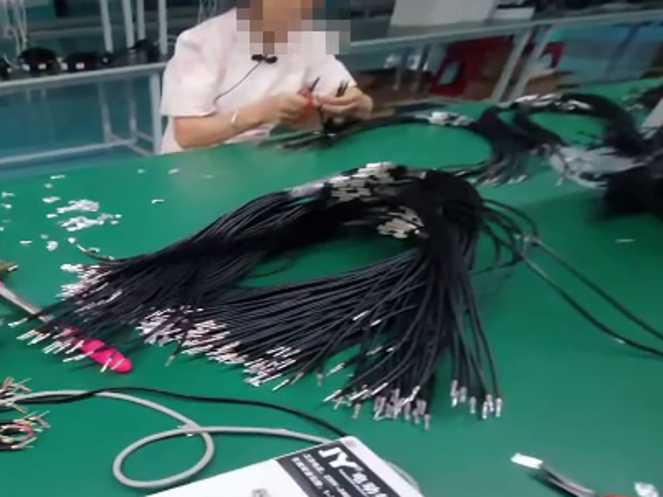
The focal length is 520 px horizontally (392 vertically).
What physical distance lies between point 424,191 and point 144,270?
1.201ft

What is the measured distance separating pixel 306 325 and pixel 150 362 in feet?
0.554

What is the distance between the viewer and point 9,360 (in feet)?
1.390

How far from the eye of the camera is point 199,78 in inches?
49.23

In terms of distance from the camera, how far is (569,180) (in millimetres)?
1086

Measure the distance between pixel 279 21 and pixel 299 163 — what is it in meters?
0.344

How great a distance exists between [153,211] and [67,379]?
0.494 m

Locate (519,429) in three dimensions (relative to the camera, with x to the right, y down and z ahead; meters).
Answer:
(0.151, 0.197, 0.473)

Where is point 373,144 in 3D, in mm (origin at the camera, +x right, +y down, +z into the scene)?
(69, -283, 1352)

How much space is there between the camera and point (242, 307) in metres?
0.566

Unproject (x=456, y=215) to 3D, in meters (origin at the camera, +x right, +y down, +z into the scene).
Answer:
(0.127, -0.040, 0.709)

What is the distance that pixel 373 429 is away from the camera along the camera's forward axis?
0.437 metres

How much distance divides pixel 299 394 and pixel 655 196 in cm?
66.1

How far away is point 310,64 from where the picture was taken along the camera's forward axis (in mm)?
1436

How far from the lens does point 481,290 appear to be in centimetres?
60.1

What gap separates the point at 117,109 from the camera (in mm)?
3311

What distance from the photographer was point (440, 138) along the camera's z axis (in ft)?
4.546
